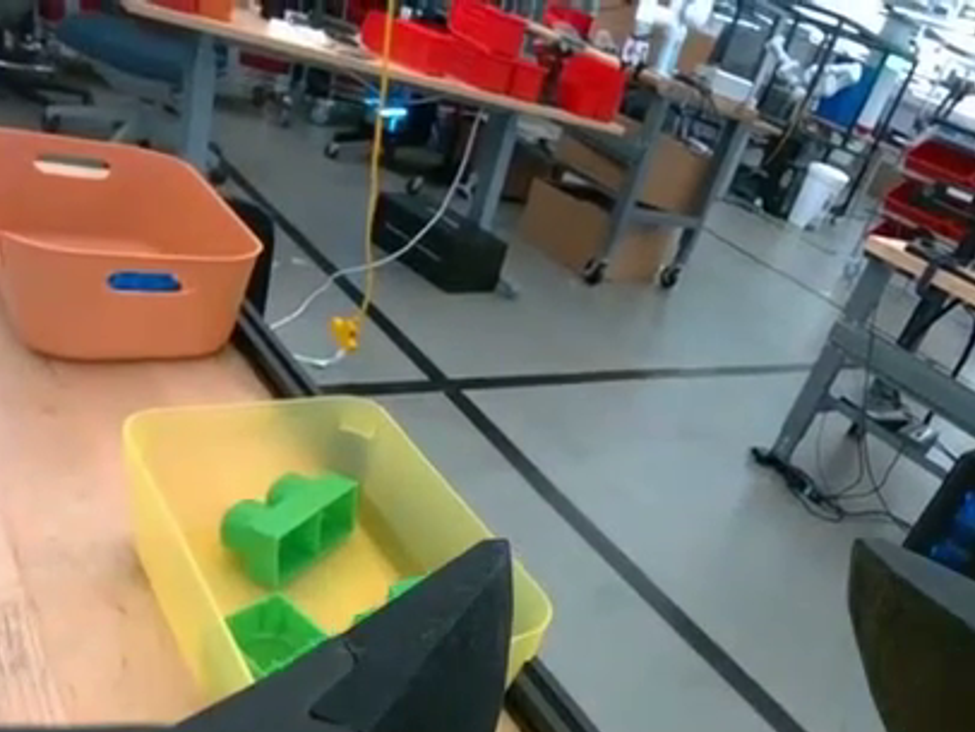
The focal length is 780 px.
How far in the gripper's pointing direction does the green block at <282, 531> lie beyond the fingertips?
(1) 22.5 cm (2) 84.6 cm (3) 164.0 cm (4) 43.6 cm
(1)
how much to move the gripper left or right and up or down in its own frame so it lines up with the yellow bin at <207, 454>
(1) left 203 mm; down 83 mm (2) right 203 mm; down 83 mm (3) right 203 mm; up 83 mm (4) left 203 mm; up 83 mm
(1)
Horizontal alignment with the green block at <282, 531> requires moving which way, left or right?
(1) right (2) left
(2)
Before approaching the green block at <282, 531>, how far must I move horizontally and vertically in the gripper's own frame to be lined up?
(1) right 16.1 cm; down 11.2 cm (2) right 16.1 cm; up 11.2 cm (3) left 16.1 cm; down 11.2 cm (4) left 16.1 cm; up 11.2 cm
(3)
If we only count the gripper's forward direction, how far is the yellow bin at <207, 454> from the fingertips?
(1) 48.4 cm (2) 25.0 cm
(2)
